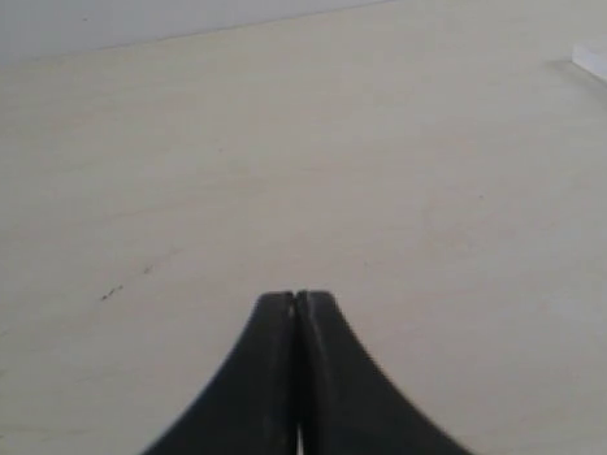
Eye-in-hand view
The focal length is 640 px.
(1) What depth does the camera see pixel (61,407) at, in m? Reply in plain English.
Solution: The distance from the camera to pixel (61,407) is 0.32 m.
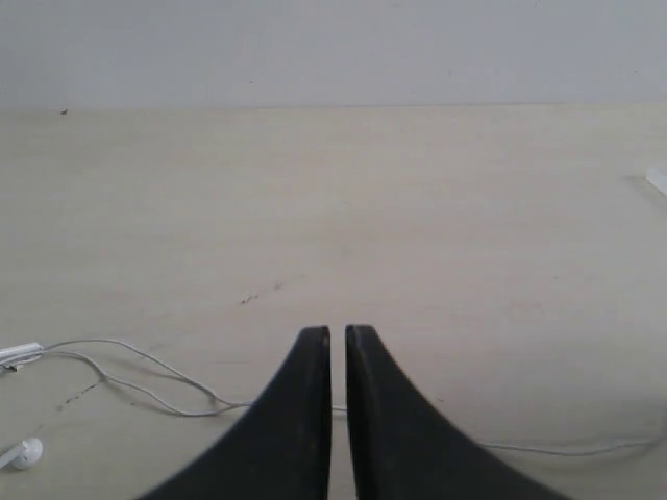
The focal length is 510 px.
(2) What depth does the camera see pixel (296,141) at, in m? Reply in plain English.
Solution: The distance from the camera to pixel (296,141) is 0.60 m.
